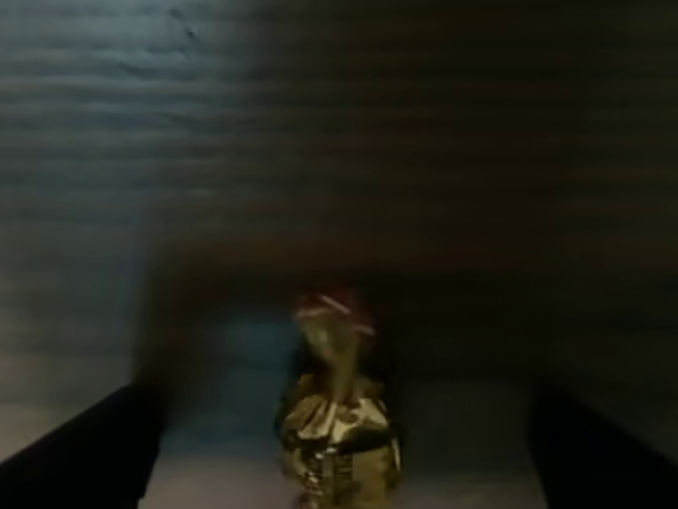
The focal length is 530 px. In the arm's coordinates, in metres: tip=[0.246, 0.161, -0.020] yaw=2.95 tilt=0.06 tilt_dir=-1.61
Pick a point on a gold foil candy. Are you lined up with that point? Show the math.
Gold foil candy: pixel (340, 417)
Going straight down, the gripper lands at: (351, 389)
Error right in the picture ≈ -0.001 m
Error up in the picture ≈ 0.008 m (measured in the arm's xy plane; from this camera angle, the point appears below the landing spot)
Picture right, in the arm's axes = (cos(yaw), sin(yaw)) = (cos(2.95), sin(2.95)) = (-0.982, 0.190)
Picture up, in the arm's axes = (-sin(yaw), cos(yaw)) = (-0.190, -0.982)
Move = error right · picture right + error up · picture up = -0.001 · (-0.982, 0.190) + 0.008 · (-0.190, -0.982) = (-0.001, -0.008) m
Goal = tip + move = (0.246, 0.161) + (-0.001, -0.008) = (0.245, 0.153) m
Length of the move = √((-0.001)² + (-0.008)²) = 0.008 m
Lined up (within 0.02 m)? 0.008 < 0.02, so yes
